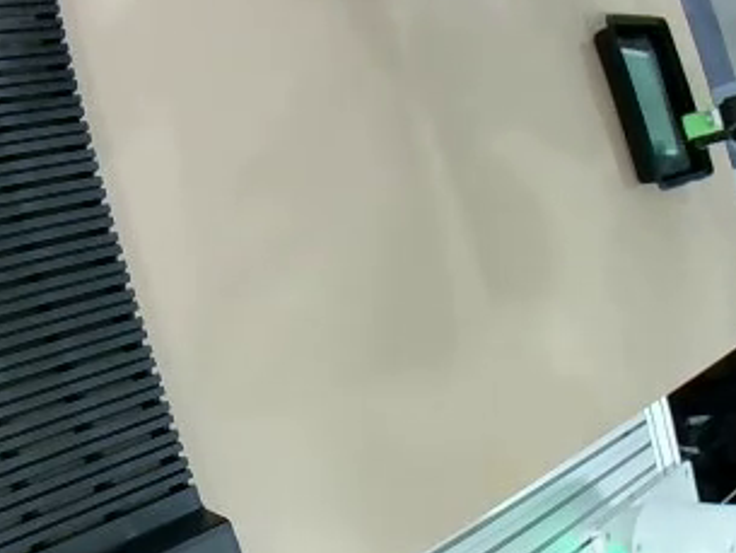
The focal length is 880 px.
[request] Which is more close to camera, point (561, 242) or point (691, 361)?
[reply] point (561, 242)
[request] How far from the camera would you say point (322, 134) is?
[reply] 0.602 meters
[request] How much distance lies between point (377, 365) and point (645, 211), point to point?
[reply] 0.421 meters
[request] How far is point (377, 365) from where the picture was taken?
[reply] 0.592 meters
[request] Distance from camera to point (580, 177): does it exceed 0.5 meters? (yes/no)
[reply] yes
